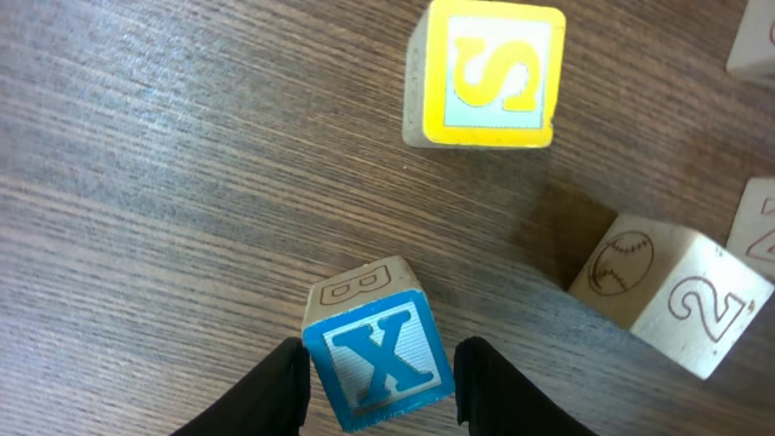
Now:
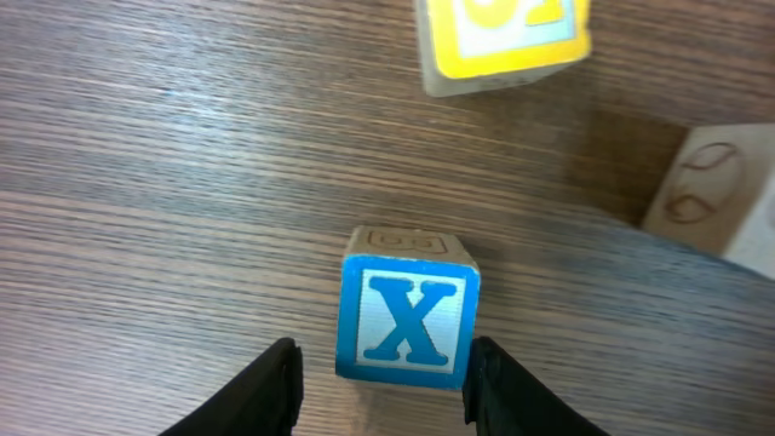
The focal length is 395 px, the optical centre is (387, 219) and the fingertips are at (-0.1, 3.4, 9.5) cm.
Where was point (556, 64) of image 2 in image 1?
[522, 147]
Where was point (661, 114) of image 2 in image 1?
[598, 197]
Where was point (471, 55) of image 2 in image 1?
[454, 125]
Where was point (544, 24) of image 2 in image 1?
[518, 112]
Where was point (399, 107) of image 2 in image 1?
[375, 148]
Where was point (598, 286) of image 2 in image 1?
[525, 338]
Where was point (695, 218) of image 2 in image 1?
[611, 292]
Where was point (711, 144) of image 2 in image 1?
[632, 231]
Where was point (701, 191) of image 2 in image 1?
[619, 270]
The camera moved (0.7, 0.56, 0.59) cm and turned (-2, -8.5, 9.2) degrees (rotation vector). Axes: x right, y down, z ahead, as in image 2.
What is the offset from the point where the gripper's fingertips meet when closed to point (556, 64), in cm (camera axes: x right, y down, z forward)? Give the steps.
Same point in image 1: (522, 147)
Lens distortion: small
Without the rotation = (522, 147) rotated by (2, 8.5, -9.2) degrees = (577, 101)
Disparity in y = 101 - 64 = 37 px
Pixels from centre = 101 - 219 = -118 px
Depth = (focal length * move down - pixels from centre * move ahead) / disparity = (395 * 0.56 - (-118) * 0.59) / 37 = (221.2 - (-69.62)) / 37 = 290.82 / 37 = 7.9 cm
Right of the camera = (x - centre x) * depth / focal length = (556 - 387) * 7.9 / 395 = 3.4 cm
Down from the camera = (y - centre y) * depth / focal length = (64 - 219) * 7.9 / 395 = -3.1 cm
Offset = (right, down, depth) - fingertips = (3.4, -3.1, 7.9) - (-0.1, 3.4, 9.5) = (3.5, -6.5, -1.6) cm
Is that point where the fingertips would close? no
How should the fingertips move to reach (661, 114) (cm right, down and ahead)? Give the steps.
Same point in image 1: (598, 197)
Lens distortion: small, but the shift is too small to rely on once the turn is undone
Depth ≈ 10.8 cm
Right of the camera = (x - centre x) * depth / focal length = (661 - 387) * 10.8 / 395 = 7.5 cm
Down from the camera = (y - centre y) * depth / focal length = (114 - 219) * 10.8 / 395 = -2.9 cm
Offset = (right, down, depth) - fingertips = (7.5, -2.9, 10.8) - (-0.1, 3.4, 9.5) = (7.6, -6.3, 1.3) cm
Is that point where the fingertips would close? no
